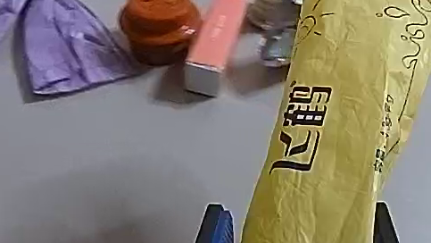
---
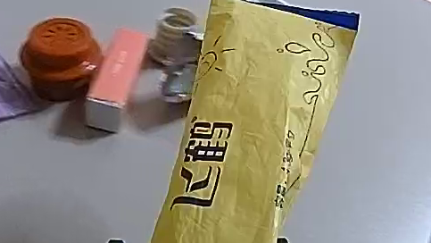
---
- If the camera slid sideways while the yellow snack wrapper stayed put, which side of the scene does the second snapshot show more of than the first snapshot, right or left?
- right
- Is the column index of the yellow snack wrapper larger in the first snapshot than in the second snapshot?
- yes
